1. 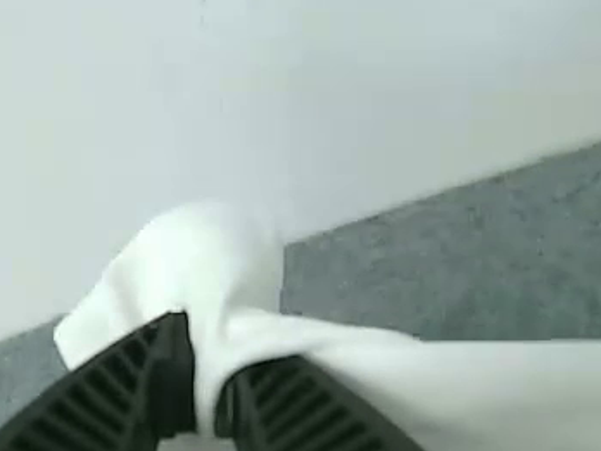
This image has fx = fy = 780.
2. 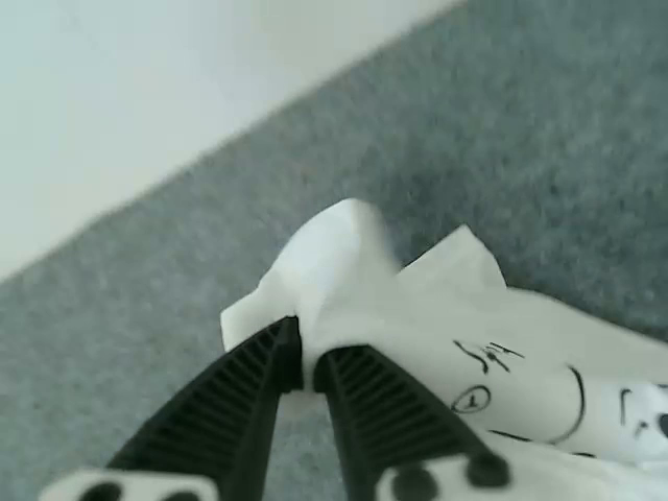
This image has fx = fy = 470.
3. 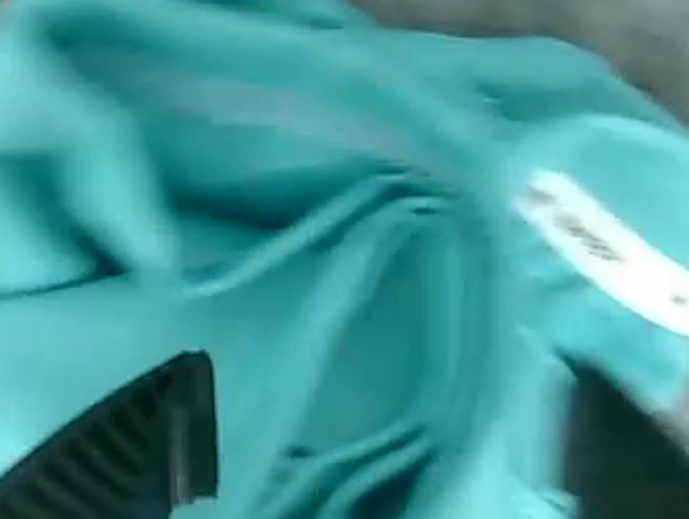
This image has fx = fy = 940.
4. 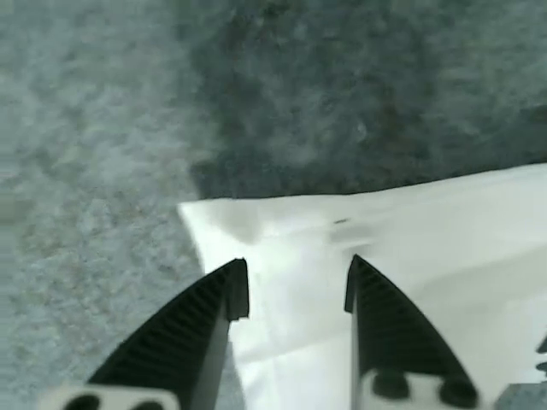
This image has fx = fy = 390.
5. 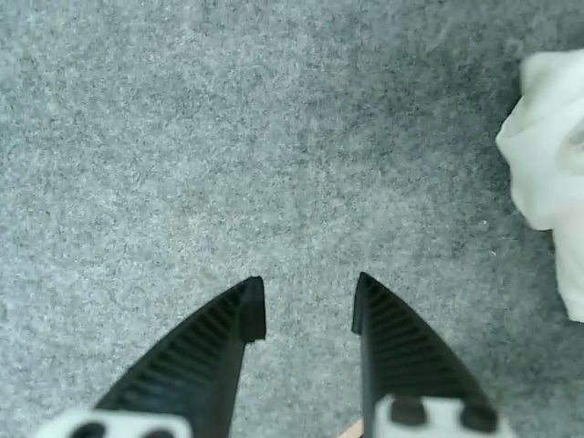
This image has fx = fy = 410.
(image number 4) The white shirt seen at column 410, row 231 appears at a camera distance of 6.1in.
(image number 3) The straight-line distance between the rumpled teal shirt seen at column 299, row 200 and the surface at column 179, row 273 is 0.9in.
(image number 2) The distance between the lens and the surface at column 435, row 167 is 13.8in.
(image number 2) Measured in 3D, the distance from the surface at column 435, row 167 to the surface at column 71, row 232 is 12.4in.
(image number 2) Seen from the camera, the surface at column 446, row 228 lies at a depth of 13.1in.
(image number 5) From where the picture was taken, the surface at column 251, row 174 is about 8.8in away.
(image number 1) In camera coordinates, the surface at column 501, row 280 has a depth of 18.3in.
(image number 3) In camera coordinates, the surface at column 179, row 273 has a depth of 5.7in.
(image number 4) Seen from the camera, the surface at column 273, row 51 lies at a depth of 4.8in.
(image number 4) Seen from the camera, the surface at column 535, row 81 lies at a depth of 5.1in.
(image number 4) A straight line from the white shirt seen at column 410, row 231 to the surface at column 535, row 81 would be 2.6in long.
